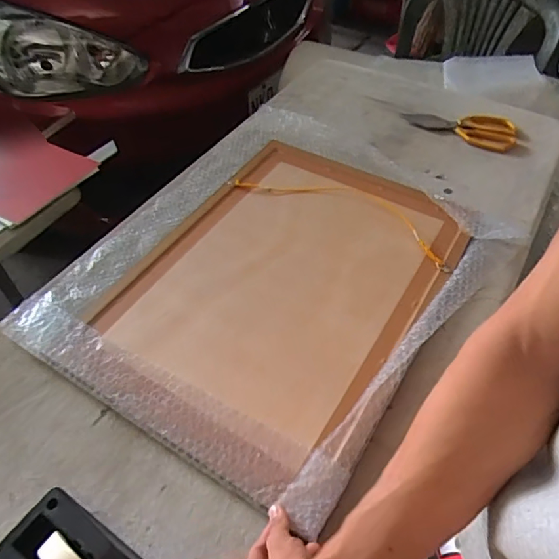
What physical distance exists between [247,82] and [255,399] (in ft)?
3.932

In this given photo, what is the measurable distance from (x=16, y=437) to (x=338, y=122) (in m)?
0.784

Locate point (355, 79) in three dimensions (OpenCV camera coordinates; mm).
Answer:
(183, -483, 1125)

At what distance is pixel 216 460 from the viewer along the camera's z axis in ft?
1.705

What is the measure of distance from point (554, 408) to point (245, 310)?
0.427 metres

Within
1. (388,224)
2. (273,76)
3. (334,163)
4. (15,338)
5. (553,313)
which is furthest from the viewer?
(273,76)

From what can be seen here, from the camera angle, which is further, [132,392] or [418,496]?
[132,392]

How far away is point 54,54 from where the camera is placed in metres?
1.186

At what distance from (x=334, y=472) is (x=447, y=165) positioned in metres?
0.633

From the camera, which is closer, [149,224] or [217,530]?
[217,530]

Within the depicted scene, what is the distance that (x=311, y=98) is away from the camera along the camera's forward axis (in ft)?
3.432

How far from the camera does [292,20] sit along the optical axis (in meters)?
1.653

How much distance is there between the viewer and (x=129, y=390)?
57.1 centimetres

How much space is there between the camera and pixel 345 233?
75.3 centimetres

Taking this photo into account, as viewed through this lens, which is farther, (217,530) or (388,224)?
(388,224)

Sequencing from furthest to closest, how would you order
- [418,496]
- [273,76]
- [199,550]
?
[273,76]
[199,550]
[418,496]

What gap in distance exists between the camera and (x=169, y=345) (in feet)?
2.043

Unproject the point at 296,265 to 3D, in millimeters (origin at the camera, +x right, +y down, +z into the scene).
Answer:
(26, -22, 718)

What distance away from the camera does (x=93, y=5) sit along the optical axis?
119.0 centimetres

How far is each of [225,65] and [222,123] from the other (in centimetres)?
16.8

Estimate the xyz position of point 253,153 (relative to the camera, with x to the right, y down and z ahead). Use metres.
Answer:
(-0.051, -0.250, 0.922)

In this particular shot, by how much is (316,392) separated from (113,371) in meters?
0.258

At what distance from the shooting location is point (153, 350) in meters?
0.617
